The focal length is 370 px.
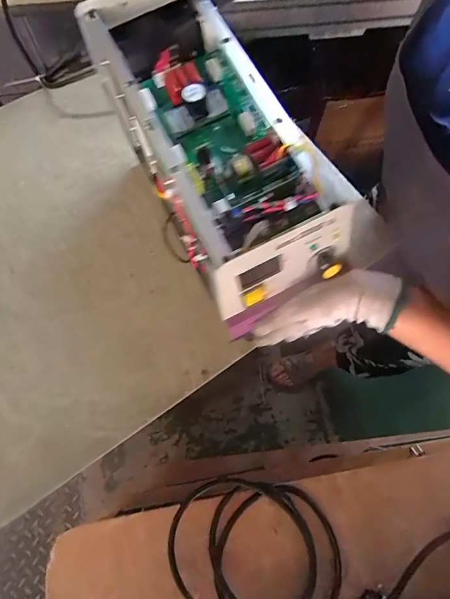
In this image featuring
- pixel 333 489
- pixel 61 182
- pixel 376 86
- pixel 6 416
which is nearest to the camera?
pixel 6 416

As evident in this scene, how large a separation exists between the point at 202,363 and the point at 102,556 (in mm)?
308

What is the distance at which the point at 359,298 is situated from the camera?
1.167ft

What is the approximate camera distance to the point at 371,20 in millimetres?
847

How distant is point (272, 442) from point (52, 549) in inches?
29.09

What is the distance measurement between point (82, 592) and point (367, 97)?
137.0 centimetres

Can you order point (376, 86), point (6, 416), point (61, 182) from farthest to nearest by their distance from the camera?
point (376, 86), point (61, 182), point (6, 416)

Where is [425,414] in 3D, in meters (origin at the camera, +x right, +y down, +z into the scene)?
(0.607, 0.349, 1.103)

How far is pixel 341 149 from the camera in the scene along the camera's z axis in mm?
1322

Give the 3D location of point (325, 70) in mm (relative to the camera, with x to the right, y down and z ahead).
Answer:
(287, -653, 1048)

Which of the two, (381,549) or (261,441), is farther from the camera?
(261,441)

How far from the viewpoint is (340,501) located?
1.800 ft

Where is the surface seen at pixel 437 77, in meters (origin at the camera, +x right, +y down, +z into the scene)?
(0.146, -0.153, 0.253)

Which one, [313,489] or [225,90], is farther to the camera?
[313,489]

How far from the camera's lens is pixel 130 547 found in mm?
524

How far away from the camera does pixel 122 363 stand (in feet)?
1.71

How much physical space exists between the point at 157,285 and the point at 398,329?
13.68 inches

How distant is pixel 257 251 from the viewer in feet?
1.01

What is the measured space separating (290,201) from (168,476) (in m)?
0.86

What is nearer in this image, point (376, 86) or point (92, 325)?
point (92, 325)

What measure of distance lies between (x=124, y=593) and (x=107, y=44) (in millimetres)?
711

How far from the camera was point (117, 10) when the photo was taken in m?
0.41

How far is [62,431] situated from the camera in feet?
1.59
